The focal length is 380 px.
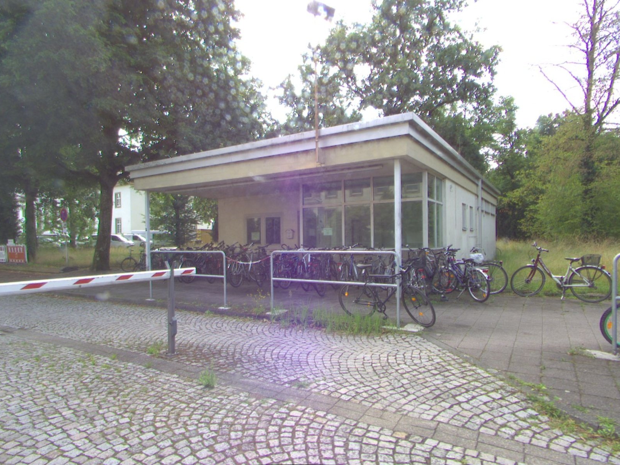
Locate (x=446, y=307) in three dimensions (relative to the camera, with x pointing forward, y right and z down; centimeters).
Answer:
(748, 265, 140)

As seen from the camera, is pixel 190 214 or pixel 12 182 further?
pixel 190 214

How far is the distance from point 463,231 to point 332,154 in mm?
7049

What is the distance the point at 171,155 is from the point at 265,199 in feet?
13.0

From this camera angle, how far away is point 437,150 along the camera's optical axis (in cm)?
1016

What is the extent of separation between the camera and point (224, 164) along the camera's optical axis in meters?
10.8

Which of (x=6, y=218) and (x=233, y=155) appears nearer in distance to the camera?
(x=233, y=155)

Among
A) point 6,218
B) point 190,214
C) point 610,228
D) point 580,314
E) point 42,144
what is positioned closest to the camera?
point 580,314

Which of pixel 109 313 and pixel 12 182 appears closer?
pixel 109 313

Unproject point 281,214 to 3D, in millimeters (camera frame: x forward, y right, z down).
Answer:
(14715, -1102, -692)

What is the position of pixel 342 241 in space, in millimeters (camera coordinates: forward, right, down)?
(13879, 1163, 314)

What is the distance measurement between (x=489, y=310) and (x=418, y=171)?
418 centimetres

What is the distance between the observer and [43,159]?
1526 cm

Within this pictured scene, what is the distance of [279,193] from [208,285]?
4924 millimetres

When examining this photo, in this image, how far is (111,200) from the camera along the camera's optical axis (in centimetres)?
1679

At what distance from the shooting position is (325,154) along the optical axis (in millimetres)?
9158

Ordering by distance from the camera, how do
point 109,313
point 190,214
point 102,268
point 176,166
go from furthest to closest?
point 190,214
point 102,268
point 176,166
point 109,313

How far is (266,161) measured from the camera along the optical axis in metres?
10.1

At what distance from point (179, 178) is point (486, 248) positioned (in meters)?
14.7

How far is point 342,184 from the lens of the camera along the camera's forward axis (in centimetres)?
1118

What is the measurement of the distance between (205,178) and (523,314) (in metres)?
8.66

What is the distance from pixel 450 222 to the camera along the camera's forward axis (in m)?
12.0

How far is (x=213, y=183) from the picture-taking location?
1159 cm
